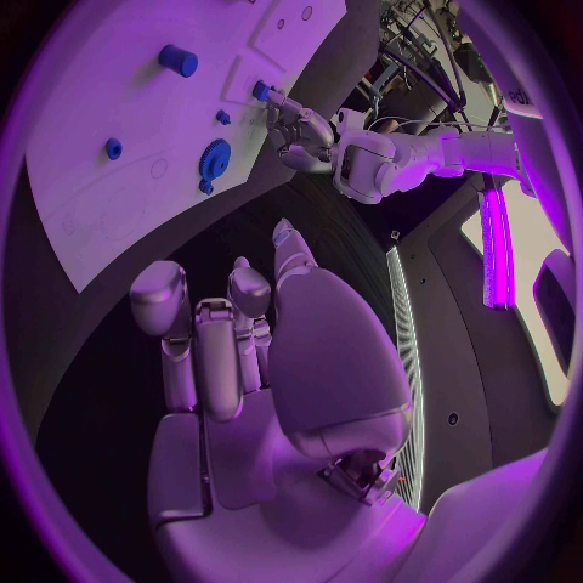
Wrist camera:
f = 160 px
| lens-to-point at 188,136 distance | 6 in |
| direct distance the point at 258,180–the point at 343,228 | 58 in |
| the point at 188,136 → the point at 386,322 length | 74 in |
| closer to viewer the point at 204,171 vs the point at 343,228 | the point at 204,171 |
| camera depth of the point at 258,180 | 18 in |
